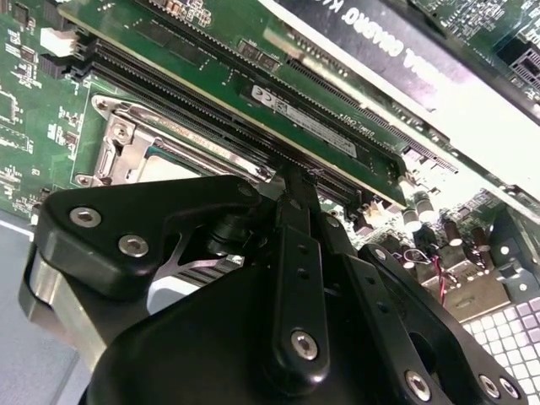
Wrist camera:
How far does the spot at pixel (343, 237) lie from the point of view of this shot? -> 119 mm.
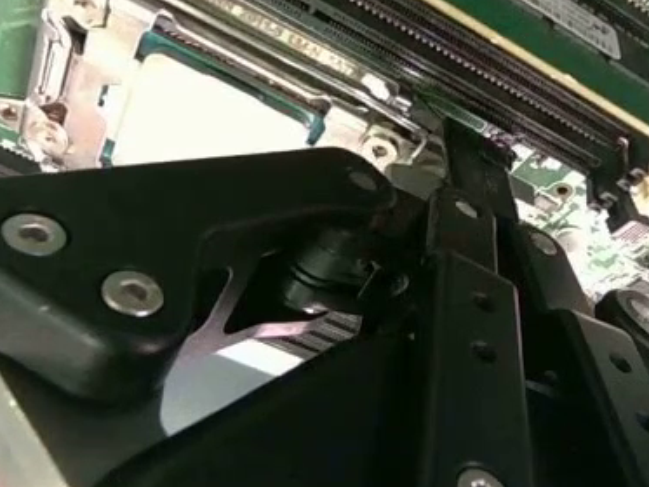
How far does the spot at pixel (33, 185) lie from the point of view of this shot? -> 82 mm.
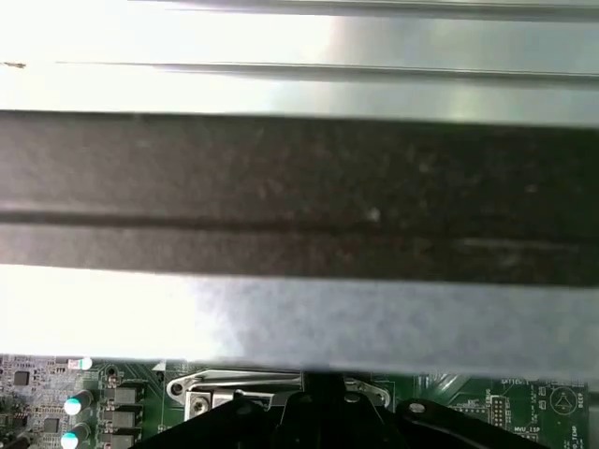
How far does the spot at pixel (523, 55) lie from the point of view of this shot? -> 202 mm.
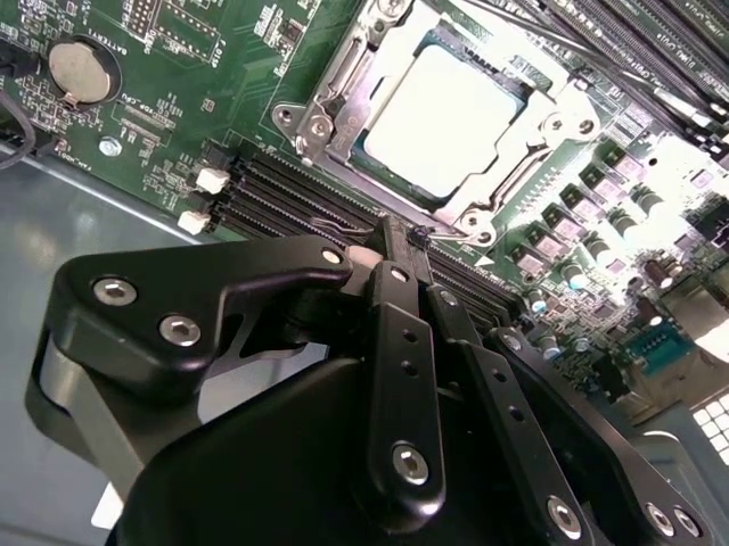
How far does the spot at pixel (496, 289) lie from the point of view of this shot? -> 203 mm.
